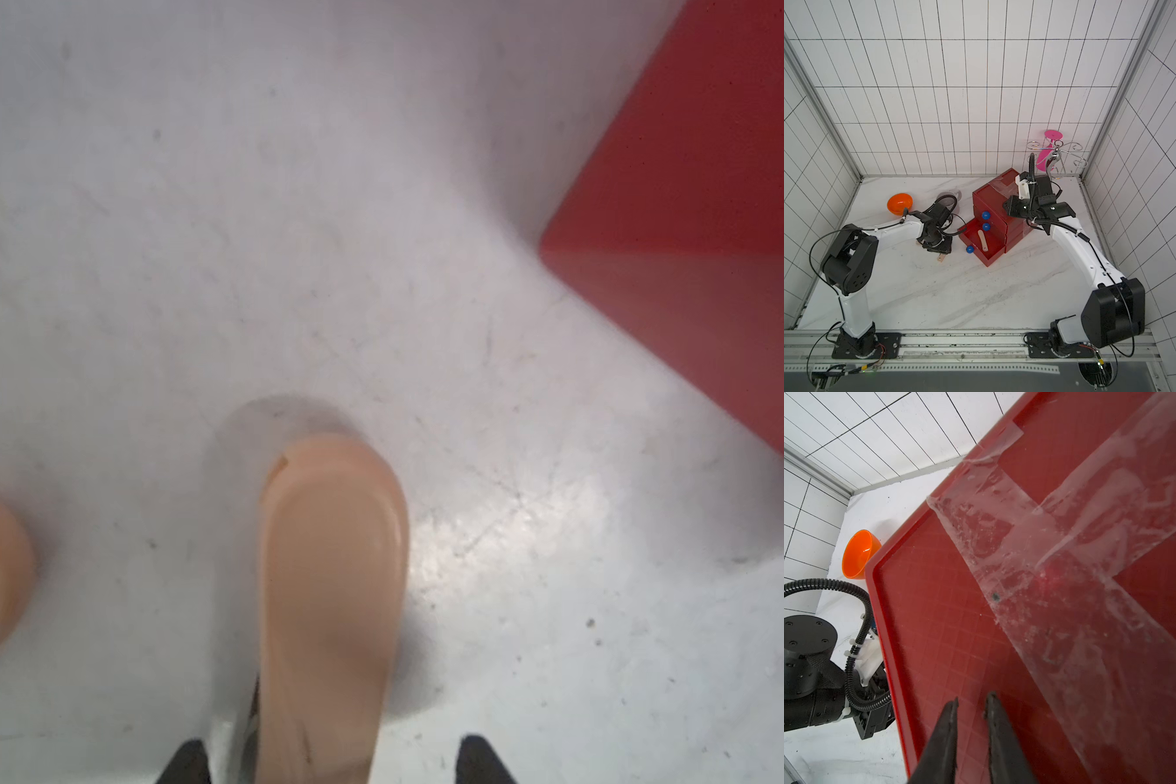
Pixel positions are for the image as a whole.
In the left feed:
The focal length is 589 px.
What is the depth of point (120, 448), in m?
0.083
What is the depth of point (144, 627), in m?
0.091
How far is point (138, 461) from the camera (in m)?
0.084
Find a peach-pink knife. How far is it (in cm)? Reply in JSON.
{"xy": [336, 595], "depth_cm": 8.4}
